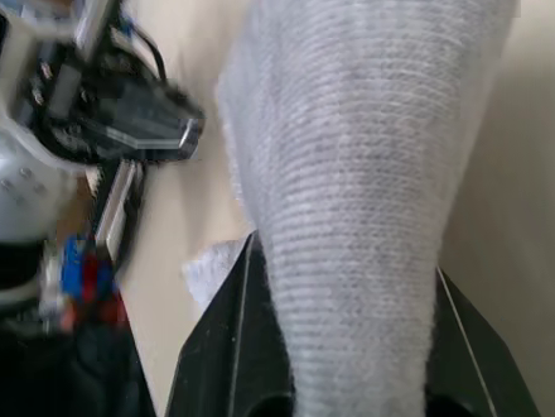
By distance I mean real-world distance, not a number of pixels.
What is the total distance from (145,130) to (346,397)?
0.128 metres

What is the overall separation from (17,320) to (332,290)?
37.0cm

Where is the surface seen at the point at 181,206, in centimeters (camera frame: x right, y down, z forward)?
(-6.0, -0.1, 31.5)

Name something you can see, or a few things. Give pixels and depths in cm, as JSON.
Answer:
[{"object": "grey knit", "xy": [386, 128], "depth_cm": 5.5}]

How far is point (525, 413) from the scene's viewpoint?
58 millimetres

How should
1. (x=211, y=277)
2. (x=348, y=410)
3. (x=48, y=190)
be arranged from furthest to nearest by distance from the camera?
(x=48, y=190) → (x=211, y=277) → (x=348, y=410)

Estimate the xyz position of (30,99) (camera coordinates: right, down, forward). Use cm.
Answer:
(-9.6, -4.3, 19.4)

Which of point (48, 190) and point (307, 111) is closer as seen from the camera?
point (307, 111)

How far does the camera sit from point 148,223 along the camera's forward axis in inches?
14.33

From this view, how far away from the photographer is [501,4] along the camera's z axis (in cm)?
5.8

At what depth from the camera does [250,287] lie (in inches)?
2.79

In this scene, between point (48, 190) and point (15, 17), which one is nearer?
point (15, 17)

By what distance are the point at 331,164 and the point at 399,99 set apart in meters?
0.011

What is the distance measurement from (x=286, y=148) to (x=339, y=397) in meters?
0.029

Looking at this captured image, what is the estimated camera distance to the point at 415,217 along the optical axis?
2.24 inches

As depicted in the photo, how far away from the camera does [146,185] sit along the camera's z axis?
379 mm

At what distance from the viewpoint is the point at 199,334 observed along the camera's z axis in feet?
0.217

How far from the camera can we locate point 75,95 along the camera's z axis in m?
0.191
